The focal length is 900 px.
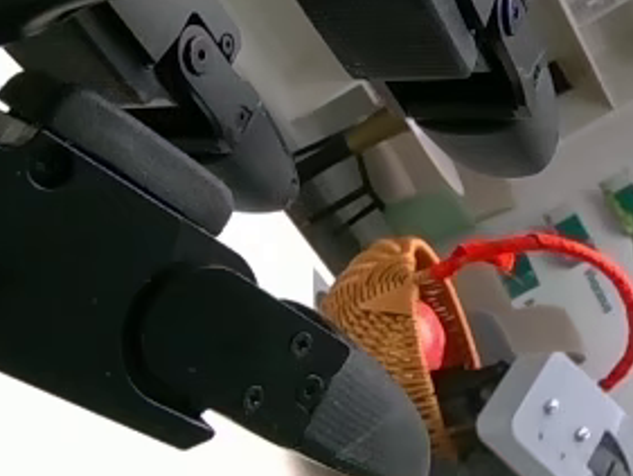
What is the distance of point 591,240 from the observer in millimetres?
3695

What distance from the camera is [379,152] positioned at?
333.2 centimetres

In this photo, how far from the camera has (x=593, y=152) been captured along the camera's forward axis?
4.02m

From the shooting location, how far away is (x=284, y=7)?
3.77m

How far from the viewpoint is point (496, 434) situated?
1.329 ft

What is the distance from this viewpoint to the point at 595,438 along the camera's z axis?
0.42m
